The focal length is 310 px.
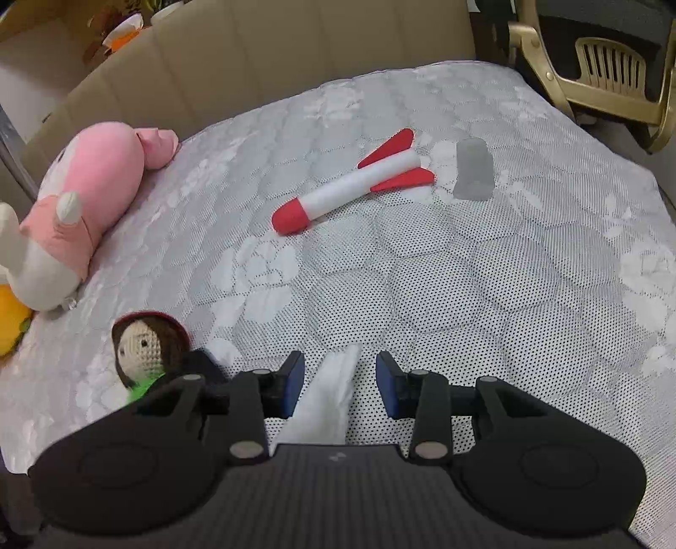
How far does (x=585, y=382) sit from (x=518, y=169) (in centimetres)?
23.2

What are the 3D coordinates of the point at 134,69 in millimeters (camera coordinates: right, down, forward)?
(-516, -547, 519)

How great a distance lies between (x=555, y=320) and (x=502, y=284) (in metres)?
0.053

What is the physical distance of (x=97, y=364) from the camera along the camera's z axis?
0.302m

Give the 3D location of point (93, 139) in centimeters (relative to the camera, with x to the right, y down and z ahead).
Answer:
(-44.4, -26.4, 38.8)

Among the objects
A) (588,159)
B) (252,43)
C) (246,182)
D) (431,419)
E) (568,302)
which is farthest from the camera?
(252,43)

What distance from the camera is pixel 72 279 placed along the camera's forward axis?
389mm

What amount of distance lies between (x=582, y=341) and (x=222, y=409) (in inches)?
9.11

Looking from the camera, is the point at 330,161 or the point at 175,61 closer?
the point at 330,161

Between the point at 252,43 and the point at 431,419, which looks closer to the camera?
the point at 431,419

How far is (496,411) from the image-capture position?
0.220 ft

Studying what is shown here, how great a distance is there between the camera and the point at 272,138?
0.488m

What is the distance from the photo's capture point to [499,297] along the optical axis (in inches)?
8.65

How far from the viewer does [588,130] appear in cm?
44.4

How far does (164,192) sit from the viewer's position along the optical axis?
50.2 cm

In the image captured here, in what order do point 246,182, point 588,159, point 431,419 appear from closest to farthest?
point 431,419, point 588,159, point 246,182

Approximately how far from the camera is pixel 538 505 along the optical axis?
0.116 ft

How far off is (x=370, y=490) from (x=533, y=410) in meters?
0.050

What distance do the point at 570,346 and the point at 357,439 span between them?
16.3 cm

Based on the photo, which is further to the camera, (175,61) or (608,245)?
(175,61)

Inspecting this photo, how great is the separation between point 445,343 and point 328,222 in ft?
0.567

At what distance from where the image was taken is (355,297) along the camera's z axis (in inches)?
10.16

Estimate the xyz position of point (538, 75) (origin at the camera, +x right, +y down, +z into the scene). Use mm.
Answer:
(408, -431, 437)
